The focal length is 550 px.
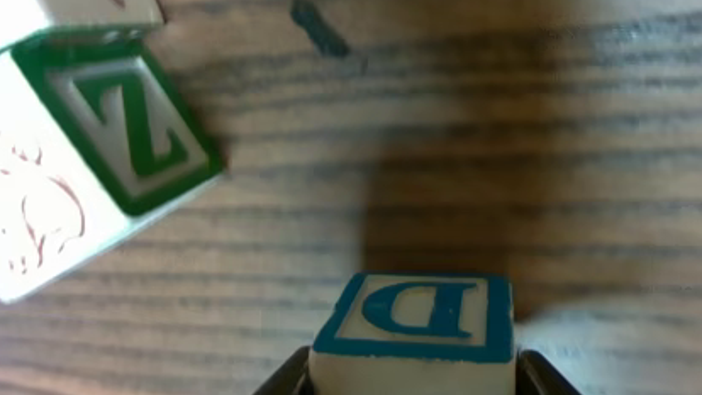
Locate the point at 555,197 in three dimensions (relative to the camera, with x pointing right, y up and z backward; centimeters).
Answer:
(3.7, 0.0, -9.6)

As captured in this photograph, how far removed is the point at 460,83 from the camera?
0.09m

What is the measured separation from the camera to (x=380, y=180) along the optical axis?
0.10m

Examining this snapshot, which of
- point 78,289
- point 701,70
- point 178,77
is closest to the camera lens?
point 701,70

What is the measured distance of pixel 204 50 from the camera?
0.11m

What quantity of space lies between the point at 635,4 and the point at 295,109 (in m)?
0.06

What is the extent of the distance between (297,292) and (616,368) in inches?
2.59

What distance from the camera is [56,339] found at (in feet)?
0.46

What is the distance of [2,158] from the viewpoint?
8.7cm

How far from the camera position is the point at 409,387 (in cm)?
8.0

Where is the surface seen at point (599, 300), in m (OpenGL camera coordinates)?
(0.047, -0.020, -0.100)

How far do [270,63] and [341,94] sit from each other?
0.01 metres

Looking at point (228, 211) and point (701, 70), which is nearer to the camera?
point (701, 70)

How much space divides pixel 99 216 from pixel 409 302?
5.1cm

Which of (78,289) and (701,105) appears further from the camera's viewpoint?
(78,289)

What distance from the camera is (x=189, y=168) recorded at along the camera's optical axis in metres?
0.10

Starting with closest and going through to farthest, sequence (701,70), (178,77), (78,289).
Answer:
1. (701,70)
2. (178,77)
3. (78,289)

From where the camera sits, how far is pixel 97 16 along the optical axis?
8.9cm

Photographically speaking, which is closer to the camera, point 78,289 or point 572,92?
point 572,92

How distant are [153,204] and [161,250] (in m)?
0.04

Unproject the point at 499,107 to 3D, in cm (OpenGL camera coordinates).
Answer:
(2.6, 1.6, -9.4)

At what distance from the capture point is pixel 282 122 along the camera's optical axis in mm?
106
